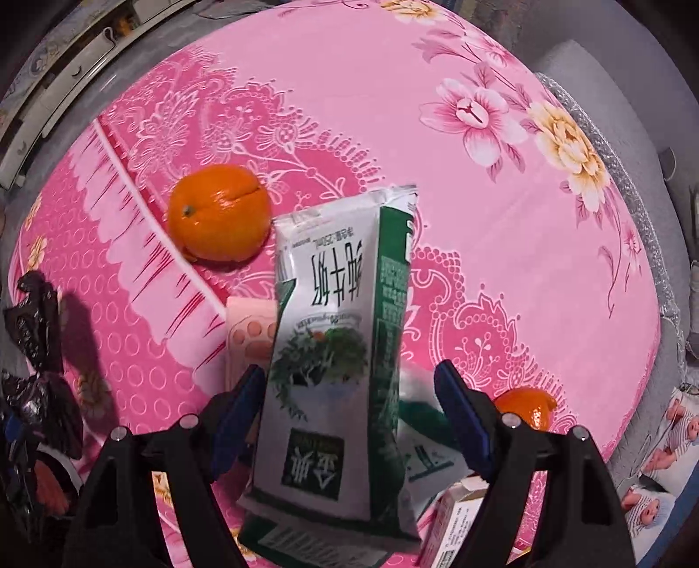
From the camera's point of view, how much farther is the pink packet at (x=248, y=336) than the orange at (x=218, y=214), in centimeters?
2.7 cm
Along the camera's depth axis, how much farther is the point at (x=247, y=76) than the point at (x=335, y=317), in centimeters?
4.2 cm
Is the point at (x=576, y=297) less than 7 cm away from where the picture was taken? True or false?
false
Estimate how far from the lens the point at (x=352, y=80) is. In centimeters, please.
16.0 cm
